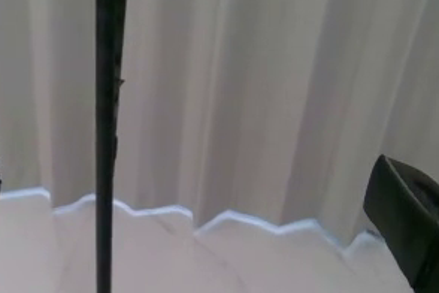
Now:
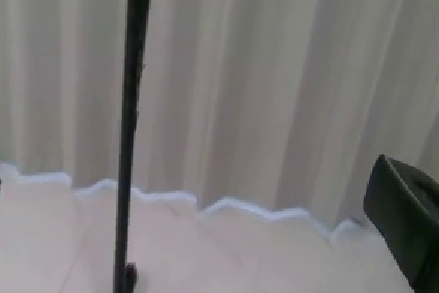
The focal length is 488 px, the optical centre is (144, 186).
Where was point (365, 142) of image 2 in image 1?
[384, 147]
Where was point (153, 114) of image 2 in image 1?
[140, 120]
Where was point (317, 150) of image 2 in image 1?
[329, 156]
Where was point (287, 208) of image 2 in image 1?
[296, 221]
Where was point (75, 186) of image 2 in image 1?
[55, 202]
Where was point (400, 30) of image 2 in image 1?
[428, 17]
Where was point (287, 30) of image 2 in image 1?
[294, 20]
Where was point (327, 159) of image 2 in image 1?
[341, 166]
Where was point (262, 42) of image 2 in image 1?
[264, 35]
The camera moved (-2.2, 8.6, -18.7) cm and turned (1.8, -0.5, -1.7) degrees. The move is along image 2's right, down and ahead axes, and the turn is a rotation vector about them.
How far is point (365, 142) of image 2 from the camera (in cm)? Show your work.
In image 1: (384, 147)
Lens distortion: small
Without the rotation = (384, 147) rotated by (-1.8, 0.5, 1.7) degrees = (390, 169)
Shift in y = 169 - 142 = 27 px
Pixels from centre = 169 - 186 = -17 px
Depth = (focal length · move down - pixels from centre · move ahead) / shift = (488 · 8.6 - (-17) · (-18.7)) / 27 = (4196.8 - 317.9) / 27 = 3878.9 / 27 = 143.7 cm
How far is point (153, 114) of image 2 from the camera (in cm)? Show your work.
In image 1: (140, 120)
Lens distortion: small
Without the rotation = (140, 120) rotated by (-1.8, 0.5, 1.7) degrees = (146, 136)
Shift in y = 136 - 114 = 22 px
Pixels from centre = 136 - 186 = -50 px
Depth = (focal length · move down - pixels from centre · move ahead) / shift = (488 · 8.6 - (-50) · (-18.7)) / 22 = (4196.8 - 935) / 22 = 3261.8 / 22 = 148.3 cm
